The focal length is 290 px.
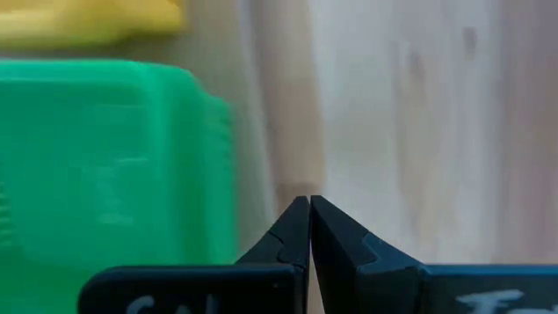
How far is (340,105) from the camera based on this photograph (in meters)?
0.166

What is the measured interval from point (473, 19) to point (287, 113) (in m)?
0.107

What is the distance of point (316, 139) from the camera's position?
0.174 meters

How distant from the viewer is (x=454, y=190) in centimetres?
16.3

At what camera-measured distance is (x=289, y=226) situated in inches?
3.07

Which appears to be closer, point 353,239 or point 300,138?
point 353,239

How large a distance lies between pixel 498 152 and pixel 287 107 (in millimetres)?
120

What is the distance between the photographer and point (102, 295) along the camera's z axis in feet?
0.119

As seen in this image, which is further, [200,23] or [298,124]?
[298,124]

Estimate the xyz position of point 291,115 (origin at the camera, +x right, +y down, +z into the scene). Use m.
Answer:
(0.008, -0.025, 0.174)

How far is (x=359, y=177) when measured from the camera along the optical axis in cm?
17.3

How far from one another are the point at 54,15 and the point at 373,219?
20.0 cm

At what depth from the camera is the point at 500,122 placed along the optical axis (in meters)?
0.150

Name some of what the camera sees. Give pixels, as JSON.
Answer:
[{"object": "green basket", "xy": [102, 165]}]

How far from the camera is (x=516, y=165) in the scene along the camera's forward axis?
0.502ft

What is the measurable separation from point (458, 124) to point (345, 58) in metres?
0.072

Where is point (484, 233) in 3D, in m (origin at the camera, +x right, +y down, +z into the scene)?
(0.121, 0.045, 0.165)

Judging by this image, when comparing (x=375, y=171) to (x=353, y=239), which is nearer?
(x=353, y=239)
